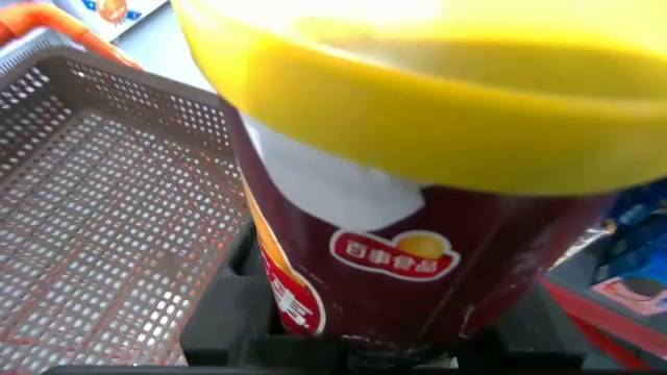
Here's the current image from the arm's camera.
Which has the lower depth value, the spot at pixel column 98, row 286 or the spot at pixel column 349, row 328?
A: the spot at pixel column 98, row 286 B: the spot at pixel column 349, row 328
B
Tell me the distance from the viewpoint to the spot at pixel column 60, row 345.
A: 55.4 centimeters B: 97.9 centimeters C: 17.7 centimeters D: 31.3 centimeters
D
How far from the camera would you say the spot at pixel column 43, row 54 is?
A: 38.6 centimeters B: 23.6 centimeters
A
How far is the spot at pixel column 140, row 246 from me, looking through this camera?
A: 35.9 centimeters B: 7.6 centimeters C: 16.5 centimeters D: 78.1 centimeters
A
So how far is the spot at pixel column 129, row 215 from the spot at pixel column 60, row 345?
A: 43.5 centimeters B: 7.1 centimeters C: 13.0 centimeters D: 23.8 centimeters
C
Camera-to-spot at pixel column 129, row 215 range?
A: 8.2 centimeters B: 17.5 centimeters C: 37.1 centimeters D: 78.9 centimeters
C
